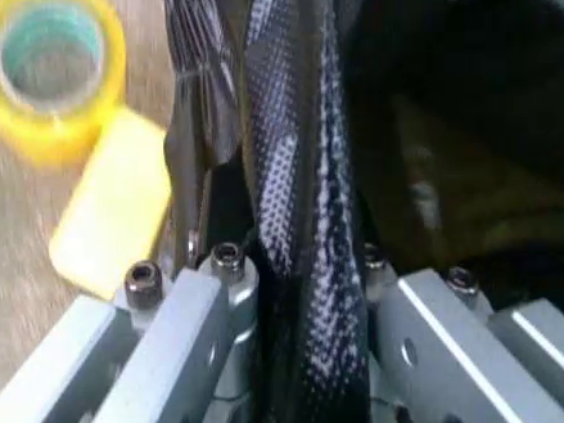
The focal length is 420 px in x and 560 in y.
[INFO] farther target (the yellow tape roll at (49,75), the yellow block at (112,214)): yellow tape roll
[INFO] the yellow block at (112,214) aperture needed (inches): 3
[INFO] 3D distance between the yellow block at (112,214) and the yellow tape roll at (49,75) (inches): 5
